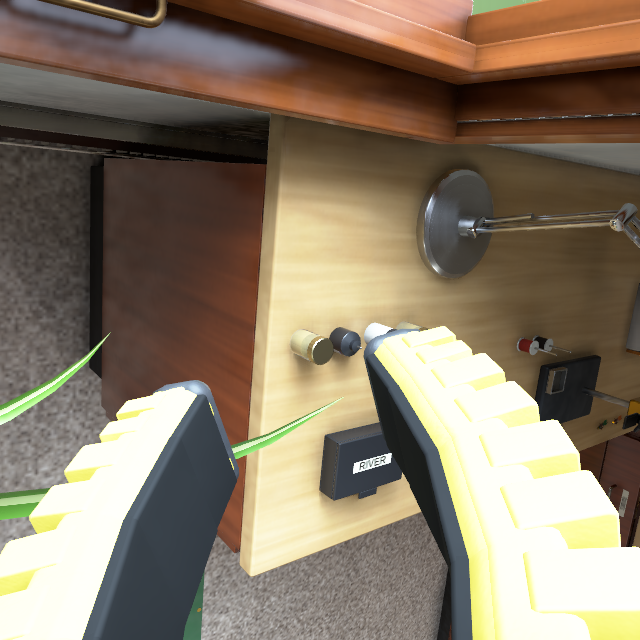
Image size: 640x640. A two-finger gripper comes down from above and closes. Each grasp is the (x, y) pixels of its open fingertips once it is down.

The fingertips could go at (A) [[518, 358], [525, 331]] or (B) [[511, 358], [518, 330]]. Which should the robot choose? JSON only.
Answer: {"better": "A", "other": "misses"}

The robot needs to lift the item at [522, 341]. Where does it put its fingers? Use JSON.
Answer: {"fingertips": [[520, 356], [527, 333]]}

